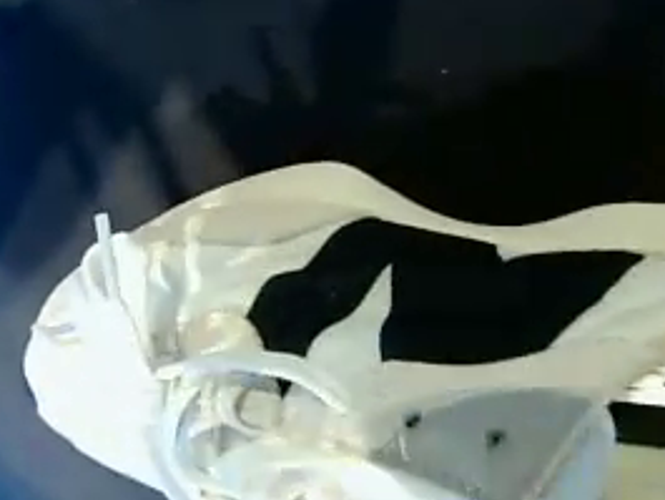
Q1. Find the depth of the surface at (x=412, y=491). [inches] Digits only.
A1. 3.4

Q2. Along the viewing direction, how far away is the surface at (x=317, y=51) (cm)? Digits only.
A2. 17.2

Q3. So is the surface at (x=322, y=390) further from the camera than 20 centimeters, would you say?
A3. No

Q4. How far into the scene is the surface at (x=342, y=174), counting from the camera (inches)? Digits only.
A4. 6.8

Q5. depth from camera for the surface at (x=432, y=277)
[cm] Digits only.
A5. 12.2

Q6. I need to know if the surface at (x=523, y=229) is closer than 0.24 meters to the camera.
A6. Yes

